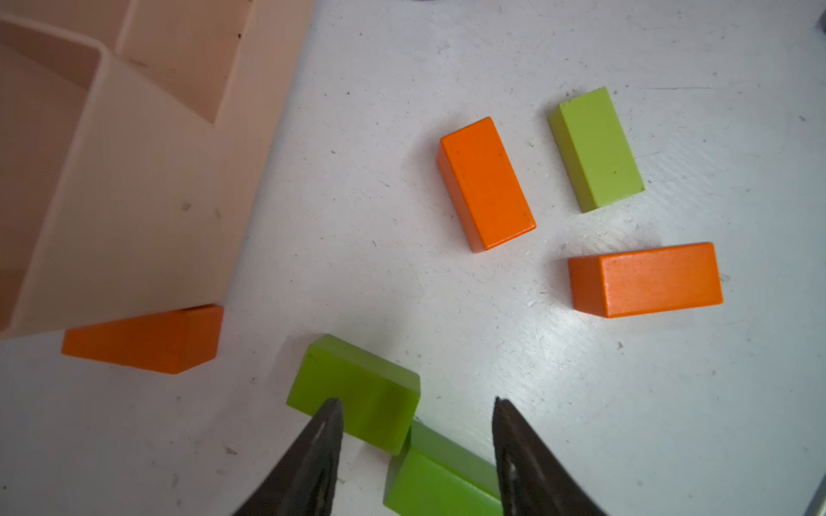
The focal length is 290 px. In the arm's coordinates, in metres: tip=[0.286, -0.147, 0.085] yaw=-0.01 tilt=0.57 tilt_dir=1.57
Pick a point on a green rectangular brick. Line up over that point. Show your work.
Green rectangular brick: at (440, 480)
Where the gripper would land: (415, 359)
Gap right in the picture ≈ 0.011 m
Gap up in the picture ≈ -0.046 m
Picture right, in the arm's axes = (cos(yaw), sin(yaw)) = (cos(-0.01), sin(-0.01)) = (1.000, -0.010)
Picture up, in the arm's axes = (-sin(yaw), cos(yaw)) = (0.010, 1.000)
Move = gap right * picture right + gap up * picture up = 0.011 * (1.000, -0.010) + (-0.046) * (0.010, 1.000) = (0.011, -0.046) m
Target = tip + move = (0.286, -0.147) + (0.011, -0.046) = (0.297, -0.193) m
Distance to move = sqrt(0.011^2 + (-0.046)^2) = 0.047 m
Lined up to begin with (within 0.02 m)? 0.047 >= 0.02, so no
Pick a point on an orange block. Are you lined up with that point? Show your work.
Orange block: at (471, 160)
Where the gripper would land: (415, 359)
Gap right in the picture ≈ 0.029 m
Gap up in the picture ≈ 0.099 m
Picture right, in the arm's axes = (cos(yaw), sin(yaw)) = (cos(-0.01), sin(-0.01)) = (1.000, -0.010)
Picture up, in the arm's axes = (-sin(yaw), cos(yaw)) = (0.010, 1.000)
Move = gap right * picture right + gap up * picture up = 0.029 * (1.000, -0.010) + 0.099 * (0.010, 1.000) = (0.030, 0.099) m
Target = tip + move = (0.286, -0.147) + (0.030, 0.099) = (0.316, -0.048) m
Distance to move = sqrt(0.030^2 + 0.099^2) = 0.103 m
Lined up (within 0.02 m)? 0.103 >= 0.02, so no
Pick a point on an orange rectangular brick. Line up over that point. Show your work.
Orange rectangular brick: at (170, 341)
Where the gripper would land: (415, 359)
Gap right in the picture ≈ -0.120 m
Gap up in the picture ≈ 0.016 m
Picture right, in the arm's axes = (cos(yaw), sin(yaw)) = (cos(-0.01), sin(-0.01)) = (1.000, -0.010)
Picture up, in the arm's axes = (-sin(yaw), cos(yaw)) = (0.010, 1.000)
Move = gap right * picture right + gap up * picture up = -0.120 * (1.000, -0.010) + 0.016 * (0.010, 1.000) = (-0.120, 0.017) m
Target = tip + move = (0.286, -0.147) + (-0.120, 0.017) = (0.166, -0.130) m
Distance to move = sqrt((-0.120)^2 + 0.017^2) = 0.121 m
Lined up to begin with (within 0.02 m)? 0.121 >= 0.02, so no
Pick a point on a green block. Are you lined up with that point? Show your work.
Green block: at (586, 127)
Where the gripper would land: (415, 359)
Gap right in the picture ≈ 0.097 m
Gap up in the picture ≈ 0.123 m
Picture right, in the arm's axes = (cos(yaw), sin(yaw)) = (cos(-0.01), sin(-0.01)) = (1.000, -0.010)
Picture up, in the arm's axes = (-sin(yaw), cos(yaw)) = (0.010, 1.000)
Move = gap right * picture right + gap up * picture up = 0.097 * (1.000, -0.010) + 0.123 * (0.010, 1.000) = (0.098, 0.122) m
Target = tip + move = (0.286, -0.147) + (0.098, 0.122) = (0.384, -0.025) m
Distance to move = sqrt(0.098^2 + 0.122^2) = 0.156 m
Lined up (within 0.02 m)? 0.156 >= 0.02, so no
